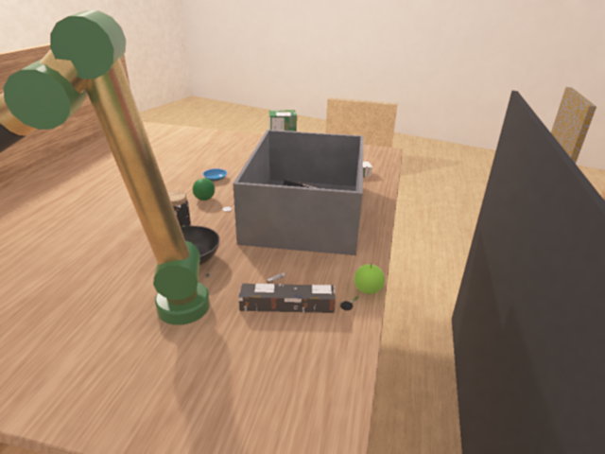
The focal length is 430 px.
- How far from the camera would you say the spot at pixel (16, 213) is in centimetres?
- 120.3 cm
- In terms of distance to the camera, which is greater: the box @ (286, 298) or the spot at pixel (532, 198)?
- The spot at pixel (532, 198)
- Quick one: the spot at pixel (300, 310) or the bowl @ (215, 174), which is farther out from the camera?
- The bowl @ (215, 174)
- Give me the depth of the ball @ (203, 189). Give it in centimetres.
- 125.0 cm
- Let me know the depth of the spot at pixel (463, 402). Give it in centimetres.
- 158.1 cm
